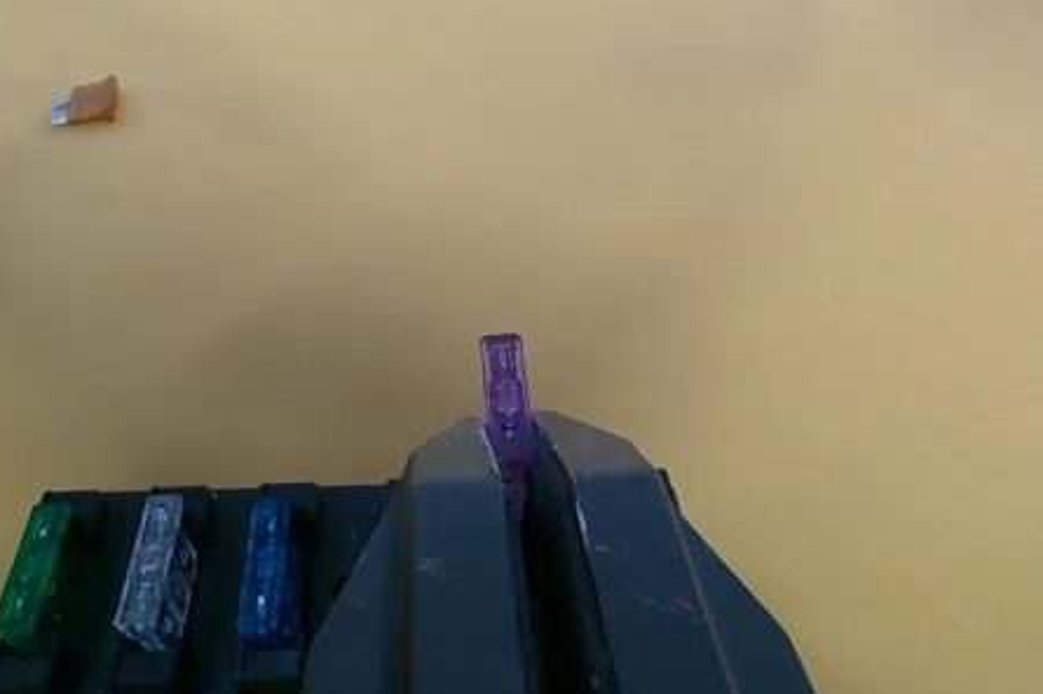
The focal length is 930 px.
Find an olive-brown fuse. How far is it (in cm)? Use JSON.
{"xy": [87, 99], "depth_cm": 26.6}
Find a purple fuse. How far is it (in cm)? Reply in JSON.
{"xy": [502, 390], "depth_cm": 9.9}
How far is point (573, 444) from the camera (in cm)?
8.5
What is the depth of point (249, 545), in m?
0.13
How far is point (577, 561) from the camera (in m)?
0.07
